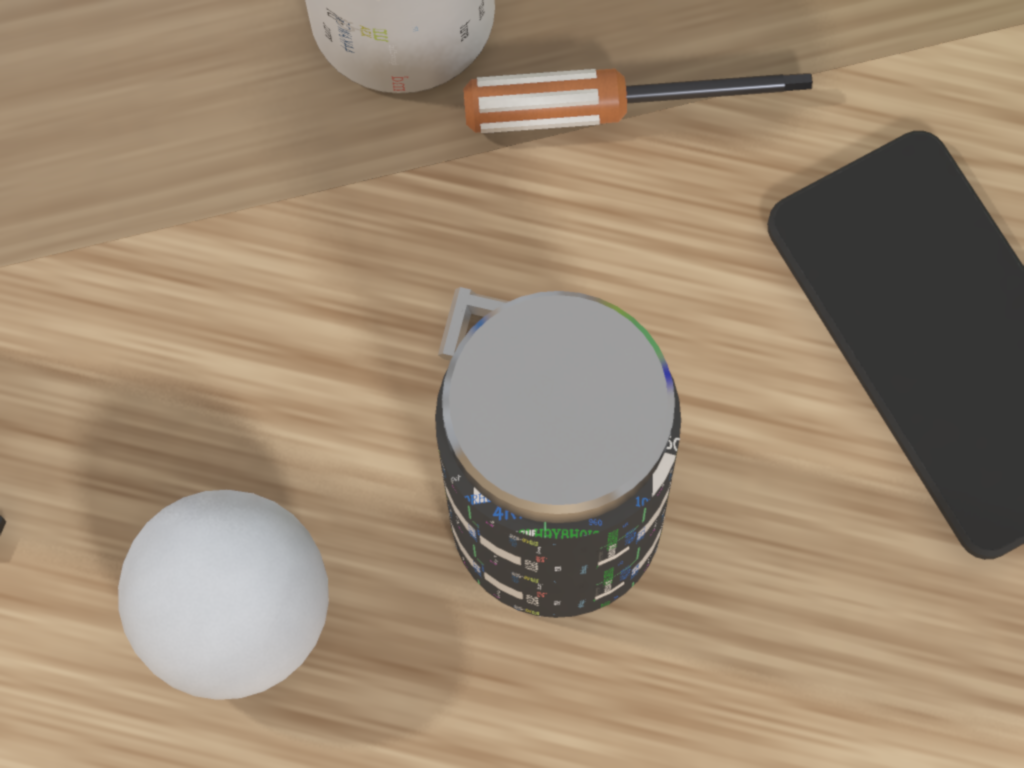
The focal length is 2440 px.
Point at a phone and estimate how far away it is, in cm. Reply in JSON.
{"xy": [923, 322], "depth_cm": 82.8}
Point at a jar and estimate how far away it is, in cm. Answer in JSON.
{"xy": [557, 451], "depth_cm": 68.0}
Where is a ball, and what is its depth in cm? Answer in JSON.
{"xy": [223, 594], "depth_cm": 74.6}
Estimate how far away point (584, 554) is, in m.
0.72
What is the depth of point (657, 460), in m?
0.68
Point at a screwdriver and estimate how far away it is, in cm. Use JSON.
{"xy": [593, 97], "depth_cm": 84.1}
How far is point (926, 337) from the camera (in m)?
0.83
